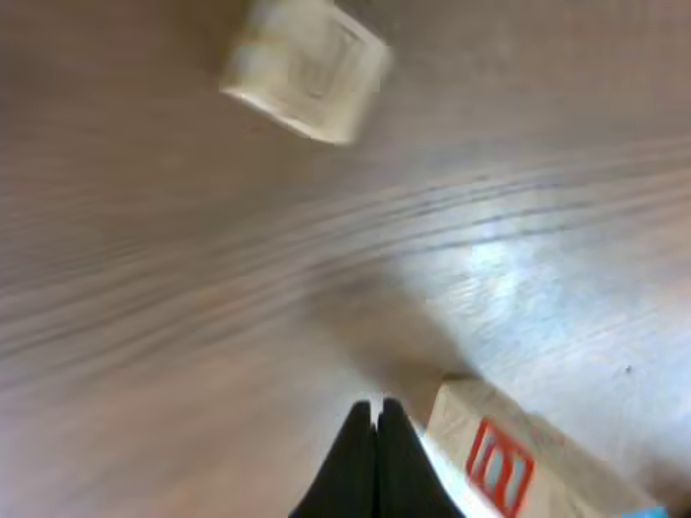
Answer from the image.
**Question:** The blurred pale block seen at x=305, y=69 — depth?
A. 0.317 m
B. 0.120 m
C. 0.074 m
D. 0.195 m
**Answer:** B. 0.120 m

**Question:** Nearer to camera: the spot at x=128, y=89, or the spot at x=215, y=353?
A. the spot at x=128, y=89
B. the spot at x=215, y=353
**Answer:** A. the spot at x=128, y=89

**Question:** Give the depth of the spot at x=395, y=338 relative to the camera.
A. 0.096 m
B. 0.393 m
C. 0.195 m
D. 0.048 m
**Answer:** C. 0.195 m

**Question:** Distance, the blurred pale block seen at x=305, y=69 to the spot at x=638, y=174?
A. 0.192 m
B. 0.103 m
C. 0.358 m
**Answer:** A. 0.192 m

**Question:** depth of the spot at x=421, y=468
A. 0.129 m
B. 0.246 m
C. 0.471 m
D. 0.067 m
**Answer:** D. 0.067 m

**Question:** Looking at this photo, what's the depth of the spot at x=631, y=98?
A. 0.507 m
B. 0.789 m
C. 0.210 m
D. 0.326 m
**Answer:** C. 0.210 m

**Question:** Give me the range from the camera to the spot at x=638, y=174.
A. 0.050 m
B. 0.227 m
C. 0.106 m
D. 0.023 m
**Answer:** B. 0.227 m

